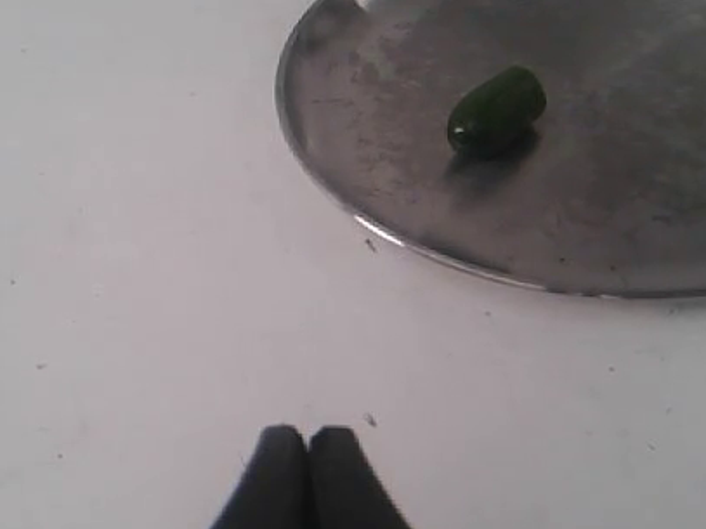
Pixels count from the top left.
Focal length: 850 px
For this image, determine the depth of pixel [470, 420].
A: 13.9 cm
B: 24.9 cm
B

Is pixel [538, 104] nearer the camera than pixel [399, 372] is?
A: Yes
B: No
B

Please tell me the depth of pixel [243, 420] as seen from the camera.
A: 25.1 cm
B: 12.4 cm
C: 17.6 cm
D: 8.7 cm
A

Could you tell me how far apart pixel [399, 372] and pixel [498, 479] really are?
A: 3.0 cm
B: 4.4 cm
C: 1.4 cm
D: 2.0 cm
B

